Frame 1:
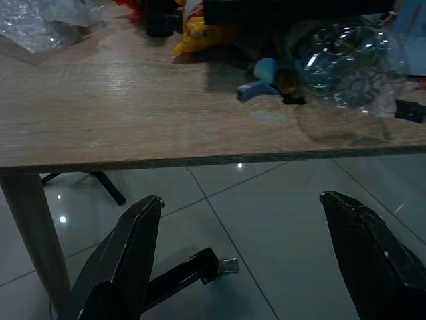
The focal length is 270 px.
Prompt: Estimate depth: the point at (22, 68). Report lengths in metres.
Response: Approx. 0.259 metres.

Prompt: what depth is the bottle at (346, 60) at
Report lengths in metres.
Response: Approx. 0.201 metres.

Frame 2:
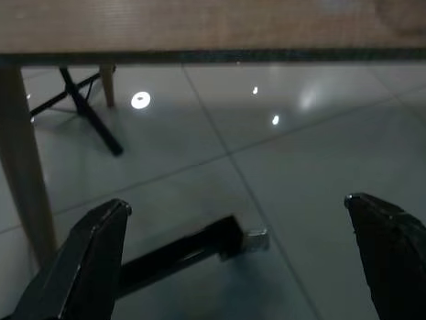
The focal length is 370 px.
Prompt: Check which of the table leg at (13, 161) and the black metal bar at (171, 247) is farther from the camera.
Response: The black metal bar.

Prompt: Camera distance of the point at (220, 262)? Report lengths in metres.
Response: Approx. 0.871 metres.

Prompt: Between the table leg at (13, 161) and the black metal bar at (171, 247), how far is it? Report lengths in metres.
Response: Approx. 0.402 metres.

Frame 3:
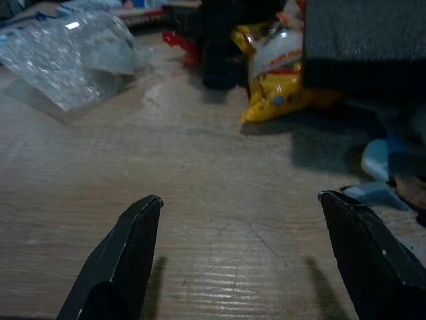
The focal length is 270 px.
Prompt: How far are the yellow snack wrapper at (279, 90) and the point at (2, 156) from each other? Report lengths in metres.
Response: Approx. 0.195 metres.

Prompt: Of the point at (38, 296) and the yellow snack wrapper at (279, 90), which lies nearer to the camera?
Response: The point at (38, 296).

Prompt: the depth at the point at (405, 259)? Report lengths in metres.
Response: Approx. 0.068 metres.

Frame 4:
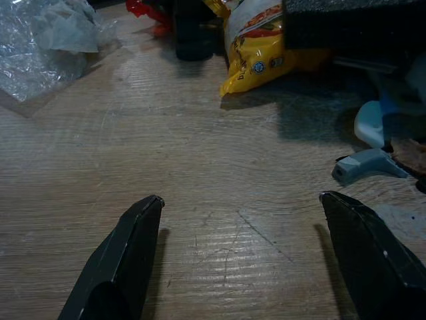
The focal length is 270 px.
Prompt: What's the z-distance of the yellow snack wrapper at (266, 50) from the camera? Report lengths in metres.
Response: Approx. 0.165 metres.

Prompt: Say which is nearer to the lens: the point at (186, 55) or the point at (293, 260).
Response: The point at (293, 260).

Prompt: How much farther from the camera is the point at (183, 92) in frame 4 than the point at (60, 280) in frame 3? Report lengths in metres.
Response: 0.065 metres.

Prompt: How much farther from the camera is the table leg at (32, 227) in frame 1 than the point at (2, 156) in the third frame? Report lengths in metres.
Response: 0.235 metres.

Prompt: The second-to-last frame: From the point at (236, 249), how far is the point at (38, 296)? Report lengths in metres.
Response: Approx. 0.090 metres.

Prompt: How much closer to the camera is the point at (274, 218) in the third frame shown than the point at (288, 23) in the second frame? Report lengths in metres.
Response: 0.060 metres.

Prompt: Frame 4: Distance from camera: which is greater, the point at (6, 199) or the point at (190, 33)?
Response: The point at (190, 33).

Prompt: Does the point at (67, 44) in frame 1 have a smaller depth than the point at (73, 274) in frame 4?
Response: No.

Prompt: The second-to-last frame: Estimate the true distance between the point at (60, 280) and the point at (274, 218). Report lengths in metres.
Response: Approx. 0.106 metres.

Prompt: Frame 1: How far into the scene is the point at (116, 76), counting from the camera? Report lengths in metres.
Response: Approx. 0.249 metres.

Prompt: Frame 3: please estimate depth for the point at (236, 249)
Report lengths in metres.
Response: Approx. 0.132 metres.

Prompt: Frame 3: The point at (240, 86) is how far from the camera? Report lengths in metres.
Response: Approx. 0.240 metres.

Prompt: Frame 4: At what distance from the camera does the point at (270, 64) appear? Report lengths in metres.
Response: Approx. 0.167 metres.

